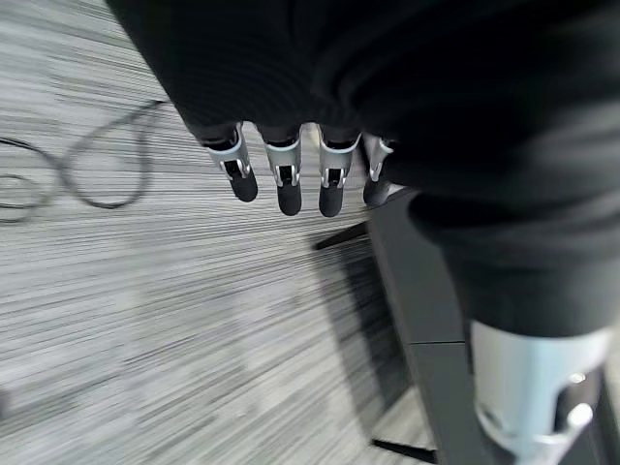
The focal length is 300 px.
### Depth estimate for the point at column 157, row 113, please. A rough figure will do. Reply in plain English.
That's 0.68 meters.

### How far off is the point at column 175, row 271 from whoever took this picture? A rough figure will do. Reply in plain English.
0.63 meters.

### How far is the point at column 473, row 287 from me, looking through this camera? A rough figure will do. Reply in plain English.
Estimated at 0.07 meters.

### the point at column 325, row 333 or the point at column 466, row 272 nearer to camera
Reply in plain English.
Closer: the point at column 466, row 272

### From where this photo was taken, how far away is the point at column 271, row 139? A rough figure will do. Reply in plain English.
Looks like 0.12 meters.

